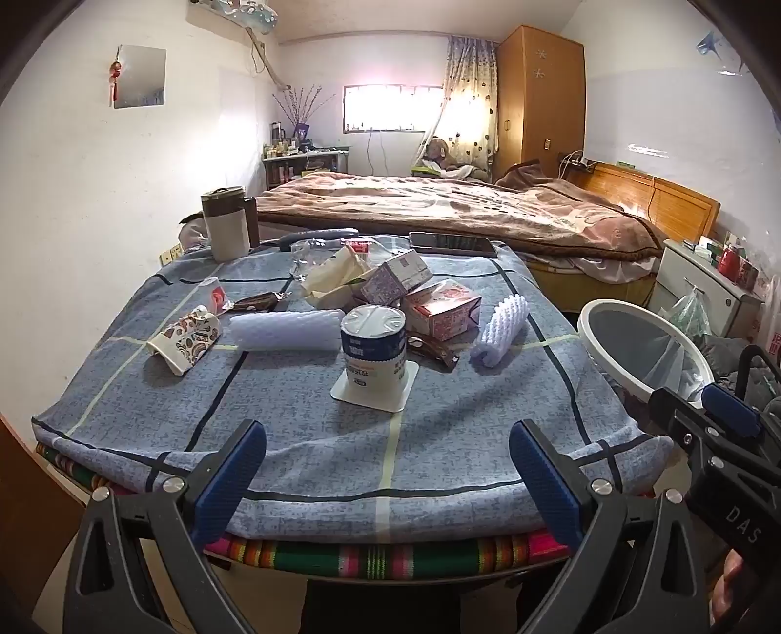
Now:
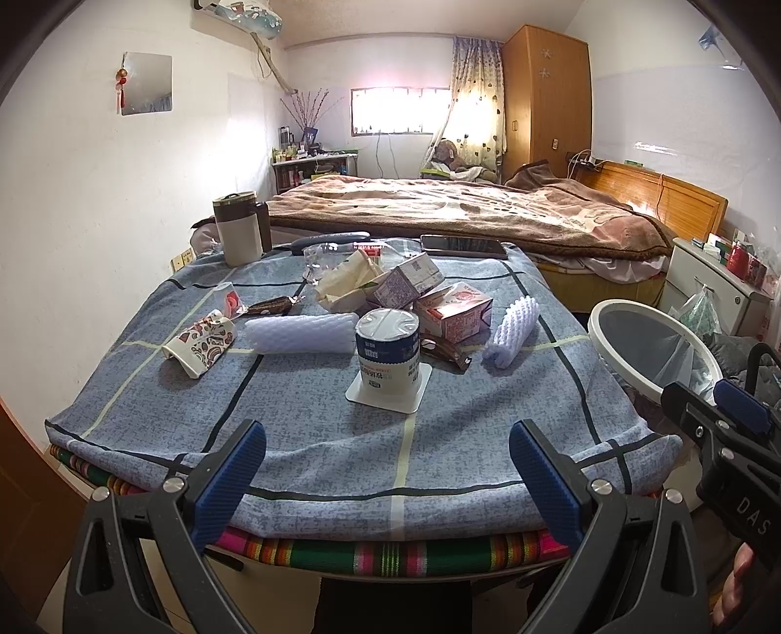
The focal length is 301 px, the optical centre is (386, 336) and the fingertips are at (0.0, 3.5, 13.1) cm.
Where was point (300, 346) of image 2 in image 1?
[285, 342]
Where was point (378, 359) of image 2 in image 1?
[364, 356]
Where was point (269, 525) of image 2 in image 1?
[252, 526]
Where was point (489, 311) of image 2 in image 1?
[478, 309]
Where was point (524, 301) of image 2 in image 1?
[514, 299]
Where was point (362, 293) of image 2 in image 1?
[349, 289]
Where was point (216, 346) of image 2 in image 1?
[201, 343]
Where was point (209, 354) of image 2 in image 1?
[194, 351]
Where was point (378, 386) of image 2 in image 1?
[363, 384]
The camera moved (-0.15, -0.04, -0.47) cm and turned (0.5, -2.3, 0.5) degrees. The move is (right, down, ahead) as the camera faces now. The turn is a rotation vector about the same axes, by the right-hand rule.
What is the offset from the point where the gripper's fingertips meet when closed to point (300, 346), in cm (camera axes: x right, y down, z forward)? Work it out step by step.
Same point in image 1: (285, 342)
Lens distortion: small
With the camera's turn undone = (285, 342) rotated by (-0.5, 2.3, -0.5) degrees = (298, 345)
Parallax in x = 298 - 300 = -2 px, too small to triangulate
Depth by eye ≈ 27.9 cm
Right of the camera ≈ -8.2 cm
Down from the camera ≈ 0.9 cm
Offset = (right, down, depth) - fingertips = (-8.2, 0.9, 27.9) - (0.0, 3.5, 13.1) = (-8.2, -2.6, 14.8) cm
Between the fingers? no
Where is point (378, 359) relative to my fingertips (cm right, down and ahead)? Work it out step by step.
Same point in image 1: (364, 356)
Lens distortion: small
With the camera's turn undone = (364, 356) rotated by (-0.5, 2.3, -0.5) degrees = (376, 359)
Parallax in x = 376 - 378 = -2 px, too small to triangulate
Depth by eye ≈ 21.4 cm
Right of the camera = (x - centre x) × depth / focal length = (378 - 386) × 21.4 / 301 = -0.6 cm
Down from the camera = (y - centre y) × depth / focal length = (359 - 336) × 21.4 / 301 = 1.6 cm
Offset = (right, down, depth) - fingertips = (-0.6, 1.6, 21.4) - (0.0, 3.5, 13.1) = (-0.6, -1.9, 8.3) cm
Between the fingers? no
